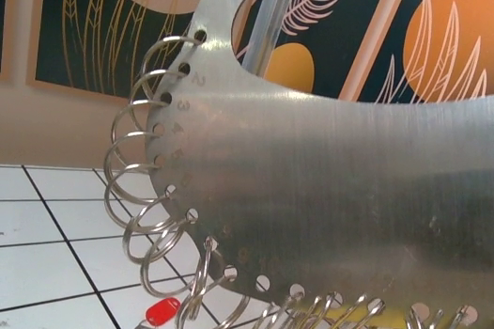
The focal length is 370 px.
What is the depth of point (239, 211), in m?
0.096
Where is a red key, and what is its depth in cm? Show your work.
Pixel: (163, 310)
Edges: (148, 321), (179, 300)
Span in the image = √((179 - 148)² + (321 - 300)²) = 37 px
Actual span ≈ 4.1 cm
Depth = focal length × actual span / span in the image = 370 × 4.1 / 37 = 41.0 cm
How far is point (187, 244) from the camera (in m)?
0.540
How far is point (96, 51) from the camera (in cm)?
61.6
